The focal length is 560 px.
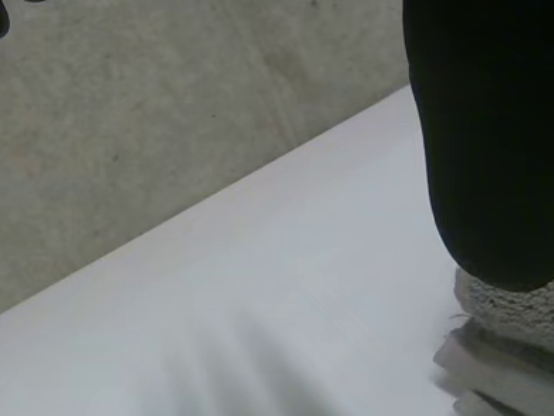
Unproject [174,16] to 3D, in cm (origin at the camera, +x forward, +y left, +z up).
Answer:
(63.9, 12.2, 22.7)

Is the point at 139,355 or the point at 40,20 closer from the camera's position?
the point at 139,355

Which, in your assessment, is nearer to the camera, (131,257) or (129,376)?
(129,376)

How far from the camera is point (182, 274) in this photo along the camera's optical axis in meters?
0.530

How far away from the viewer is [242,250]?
1.711ft

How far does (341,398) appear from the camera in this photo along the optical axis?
1.022 feet

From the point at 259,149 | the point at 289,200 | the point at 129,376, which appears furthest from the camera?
the point at 259,149

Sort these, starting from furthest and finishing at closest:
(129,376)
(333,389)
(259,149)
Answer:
(259,149)
(129,376)
(333,389)

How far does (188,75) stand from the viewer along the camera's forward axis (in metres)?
0.661

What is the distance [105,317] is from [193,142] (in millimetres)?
254

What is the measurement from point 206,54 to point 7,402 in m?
0.432

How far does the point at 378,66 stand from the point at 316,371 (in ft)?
1.642

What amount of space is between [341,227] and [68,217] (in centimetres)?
35.1

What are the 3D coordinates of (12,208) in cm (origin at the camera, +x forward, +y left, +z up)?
(62.9, 31.4, -0.1)

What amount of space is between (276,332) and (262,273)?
8.8cm

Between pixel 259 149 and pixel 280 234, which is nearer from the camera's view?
pixel 280 234

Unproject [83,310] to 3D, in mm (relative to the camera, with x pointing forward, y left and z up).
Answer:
(553, 197, -104)

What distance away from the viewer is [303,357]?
35.4 cm

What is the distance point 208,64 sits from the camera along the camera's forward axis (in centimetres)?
66.5

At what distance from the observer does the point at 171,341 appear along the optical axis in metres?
0.431

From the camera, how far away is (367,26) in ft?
2.362

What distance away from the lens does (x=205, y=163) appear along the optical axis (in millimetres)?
693

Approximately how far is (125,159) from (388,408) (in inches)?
18.30
